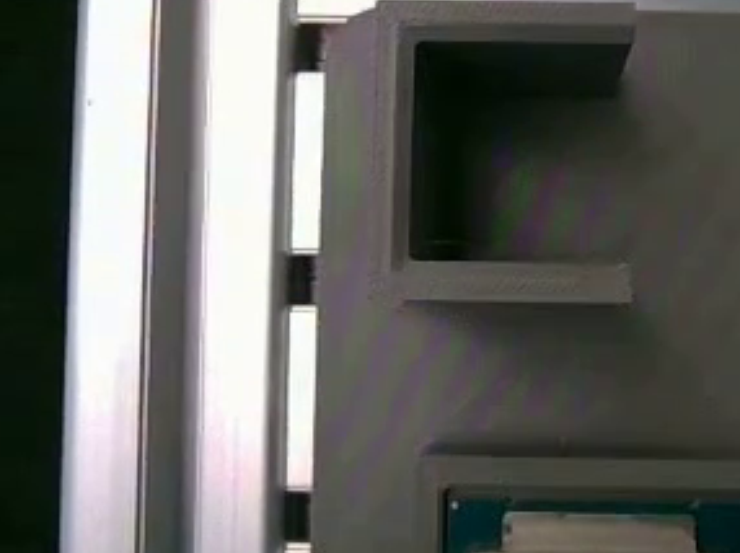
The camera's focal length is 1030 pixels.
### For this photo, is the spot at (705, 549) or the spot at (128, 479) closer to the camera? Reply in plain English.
The spot at (705, 549) is in front.

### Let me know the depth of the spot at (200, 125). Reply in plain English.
Roughly 18.3 cm.

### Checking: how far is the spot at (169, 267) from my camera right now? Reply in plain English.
Close to 18.4 cm.

